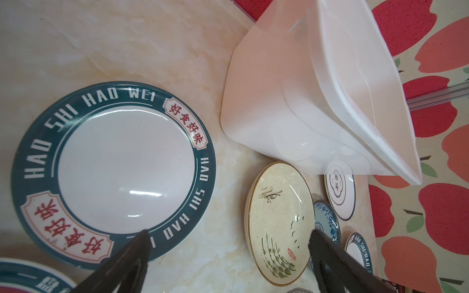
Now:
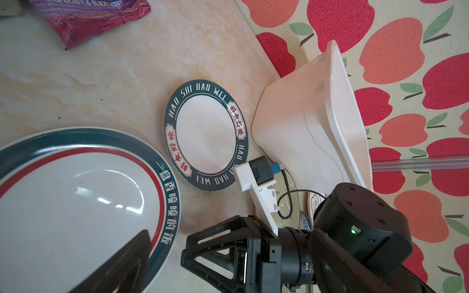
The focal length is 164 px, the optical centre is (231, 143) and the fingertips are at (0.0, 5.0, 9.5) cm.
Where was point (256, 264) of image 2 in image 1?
out of view
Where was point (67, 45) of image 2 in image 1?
out of view
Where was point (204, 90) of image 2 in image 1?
[107, 101]
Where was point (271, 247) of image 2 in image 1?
out of view
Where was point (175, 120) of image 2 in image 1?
[53, 176]
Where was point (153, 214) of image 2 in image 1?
out of view
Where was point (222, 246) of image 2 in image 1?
out of view
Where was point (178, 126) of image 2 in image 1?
[66, 183]
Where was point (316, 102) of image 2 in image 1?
[298, 63]
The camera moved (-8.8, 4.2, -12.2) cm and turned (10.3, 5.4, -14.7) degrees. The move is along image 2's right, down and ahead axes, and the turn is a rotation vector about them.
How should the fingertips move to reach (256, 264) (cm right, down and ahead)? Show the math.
Same point in image 1: out of view, so can't triangulate
Depth by eye ≈ 15.7 cm
Right of the camera ≈ 2.4 cm
Down from the camera ≈ 10.8 cm
Offset = (right, down, depth) - fingertips = (2.4, 10.8, 15.7) - (0.0, 5.0, 9.5) = (2.4, 5.8, 6.2) cm
Is that point where the fingertips would close? no
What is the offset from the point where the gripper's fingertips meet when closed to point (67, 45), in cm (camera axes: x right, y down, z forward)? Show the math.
Same point in image 1: out of view, so can't triangulate
Depth by eye ≈ 16.6 cm
Right of the camera ≈ -16.6 cm
Down from the camera ≈ -9.3 cm
Offset = (right, down, depth) - fingertips = (-16.6, -9.3, 16.6) - (0.0, 5.0, 9.5) = (-16.6, -14.3, 7.1) cm
Is that point where the fingertips would close? no
